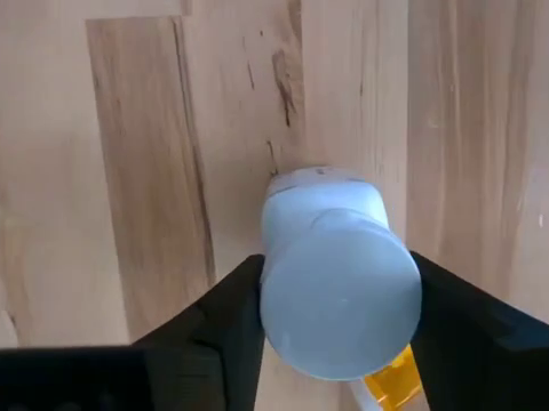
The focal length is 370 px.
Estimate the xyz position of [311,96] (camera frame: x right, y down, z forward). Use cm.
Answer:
(1.6, -4.7, 15.7)

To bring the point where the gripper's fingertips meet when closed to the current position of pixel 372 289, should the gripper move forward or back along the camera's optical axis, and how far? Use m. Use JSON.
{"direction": "back", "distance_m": 0.028}

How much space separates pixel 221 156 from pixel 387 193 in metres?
0.076

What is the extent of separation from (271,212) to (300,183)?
1.6 cm

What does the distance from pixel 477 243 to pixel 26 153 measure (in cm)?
20.7

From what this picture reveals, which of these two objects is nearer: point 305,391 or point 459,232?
point 459,232

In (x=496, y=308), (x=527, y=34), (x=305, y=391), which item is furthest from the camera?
(x=305, y=391)

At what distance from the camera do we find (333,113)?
158mm

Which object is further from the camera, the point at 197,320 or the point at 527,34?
the point at 527,34

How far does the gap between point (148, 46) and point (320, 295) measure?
12.9 cm

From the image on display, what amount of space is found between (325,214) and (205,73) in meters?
0.097

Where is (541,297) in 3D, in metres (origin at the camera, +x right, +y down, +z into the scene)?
(0.131, 0.045, 0.172)

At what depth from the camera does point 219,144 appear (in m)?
0.162

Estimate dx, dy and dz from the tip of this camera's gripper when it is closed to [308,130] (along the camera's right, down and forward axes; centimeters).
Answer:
(-0.3, -5.1, 5.2)

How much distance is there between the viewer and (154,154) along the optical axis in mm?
164

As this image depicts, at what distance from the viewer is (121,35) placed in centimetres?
15.5

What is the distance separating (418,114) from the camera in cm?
15.7

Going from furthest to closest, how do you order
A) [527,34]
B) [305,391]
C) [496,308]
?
[305,391] > [527,34] > [496,308]

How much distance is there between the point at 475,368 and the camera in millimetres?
63

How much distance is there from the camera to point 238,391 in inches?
3.00

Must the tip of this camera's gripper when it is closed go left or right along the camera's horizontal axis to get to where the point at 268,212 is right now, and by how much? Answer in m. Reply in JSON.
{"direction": "left", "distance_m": 0.020}

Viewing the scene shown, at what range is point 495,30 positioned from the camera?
148 mm

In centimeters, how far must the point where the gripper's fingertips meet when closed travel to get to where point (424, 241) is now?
8.0

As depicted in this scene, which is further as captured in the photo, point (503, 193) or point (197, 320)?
point (503, 193)

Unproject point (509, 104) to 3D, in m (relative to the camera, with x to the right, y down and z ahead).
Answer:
(0.103, -0.044, 0.154)

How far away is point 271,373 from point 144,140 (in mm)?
127

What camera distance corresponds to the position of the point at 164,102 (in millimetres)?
160
